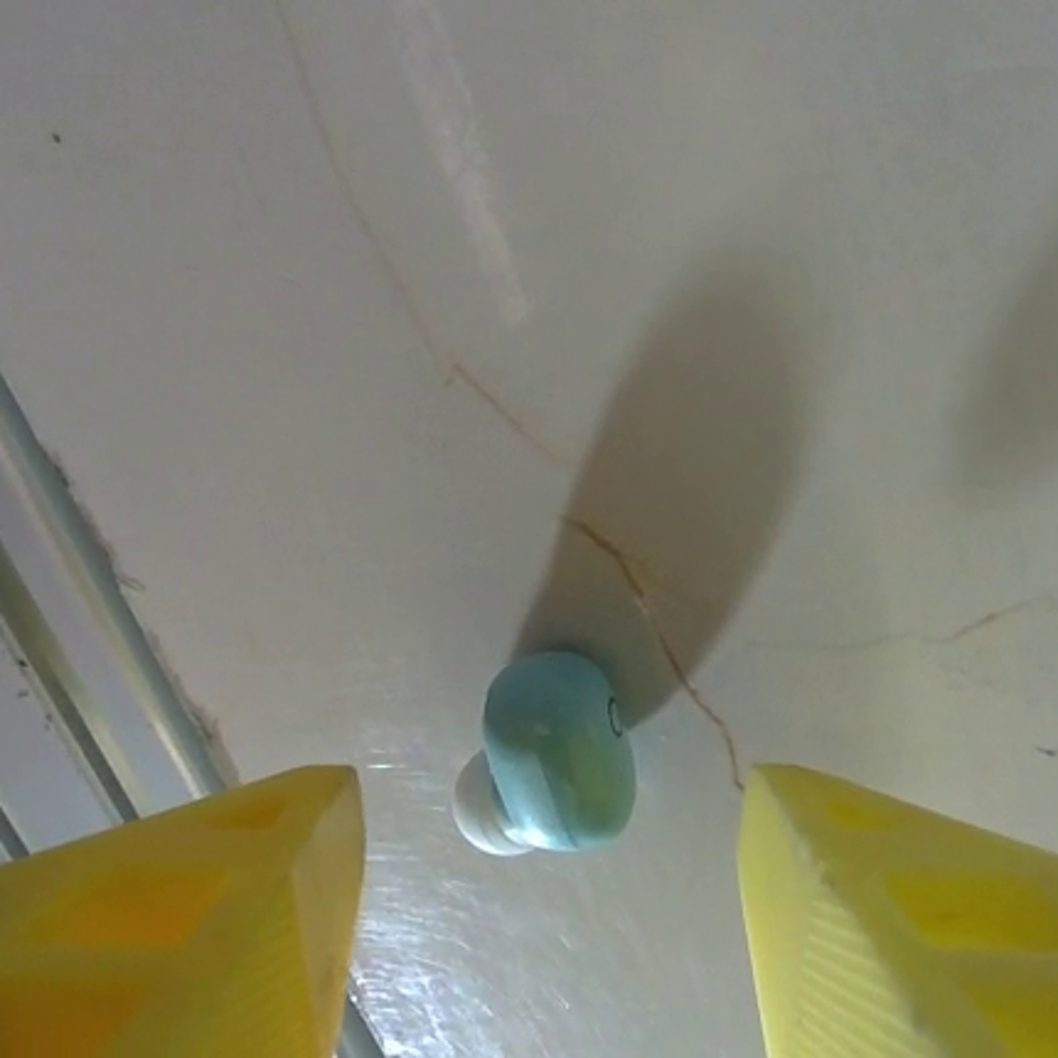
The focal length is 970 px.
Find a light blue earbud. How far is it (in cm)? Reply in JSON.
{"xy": [552, 776], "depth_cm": 9.6}
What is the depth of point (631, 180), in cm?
8.4
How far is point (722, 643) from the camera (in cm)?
10.0
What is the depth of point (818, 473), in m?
0.090
